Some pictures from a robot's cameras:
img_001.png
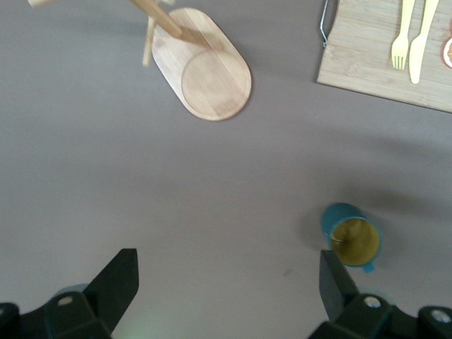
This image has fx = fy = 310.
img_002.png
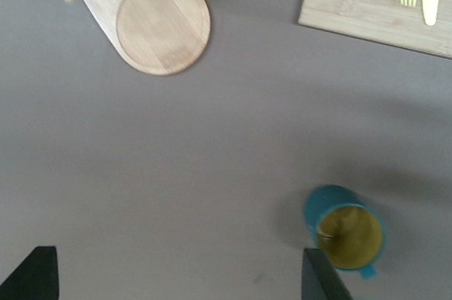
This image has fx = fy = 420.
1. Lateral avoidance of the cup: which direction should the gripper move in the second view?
left
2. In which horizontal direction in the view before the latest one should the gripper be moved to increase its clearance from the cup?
left
